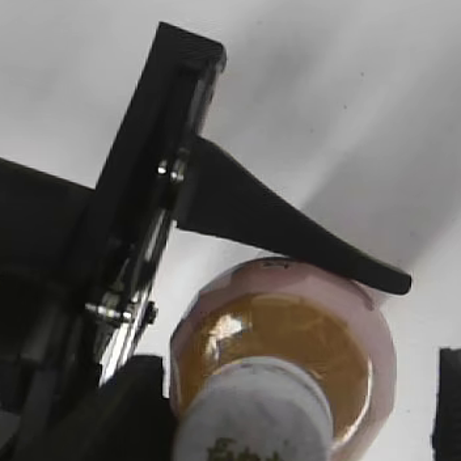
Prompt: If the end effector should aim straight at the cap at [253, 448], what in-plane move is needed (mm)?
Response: left 9 mm, then down 8 mm

